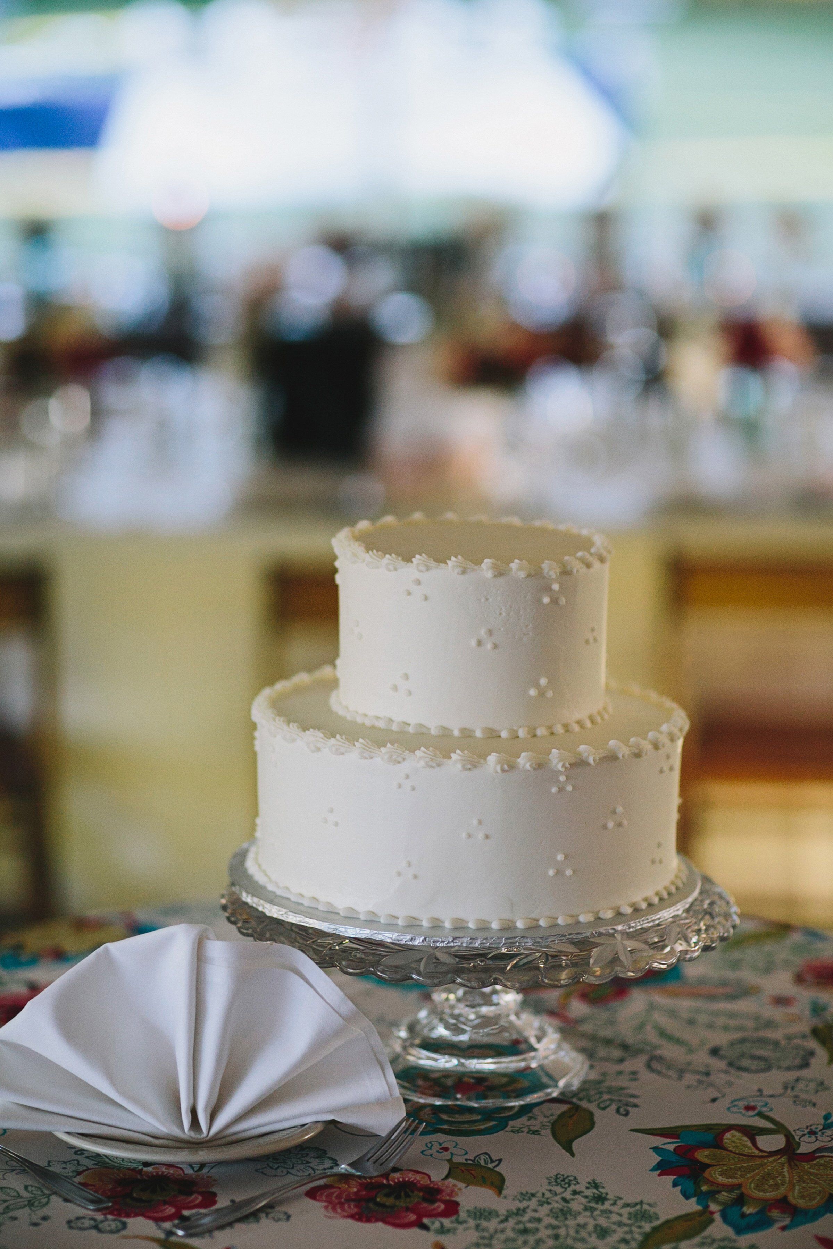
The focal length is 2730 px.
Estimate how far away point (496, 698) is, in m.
1.69
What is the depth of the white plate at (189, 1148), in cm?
156.9
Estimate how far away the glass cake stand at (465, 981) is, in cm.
169.0
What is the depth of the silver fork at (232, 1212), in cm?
157.7
